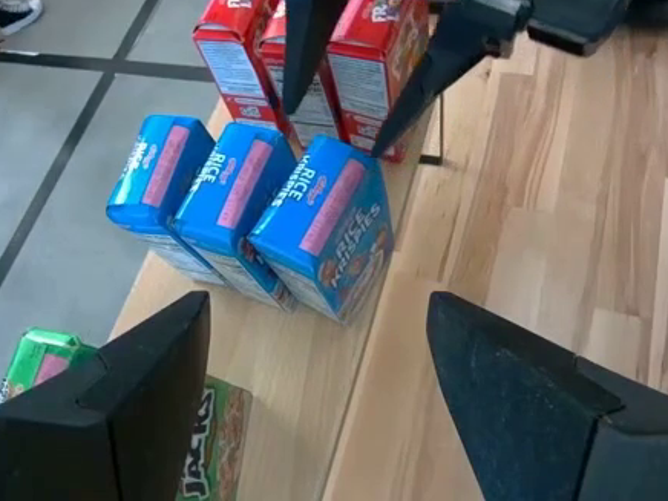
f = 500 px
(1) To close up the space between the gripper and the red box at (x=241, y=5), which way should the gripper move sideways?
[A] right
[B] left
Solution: [B] left
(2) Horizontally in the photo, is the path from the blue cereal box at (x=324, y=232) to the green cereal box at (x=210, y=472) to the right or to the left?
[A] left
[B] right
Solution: [A] left
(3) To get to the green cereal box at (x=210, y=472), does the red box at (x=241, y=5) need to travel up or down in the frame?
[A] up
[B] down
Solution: [B] down
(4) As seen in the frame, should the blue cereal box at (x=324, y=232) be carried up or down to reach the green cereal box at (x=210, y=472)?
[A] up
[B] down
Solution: [B] down
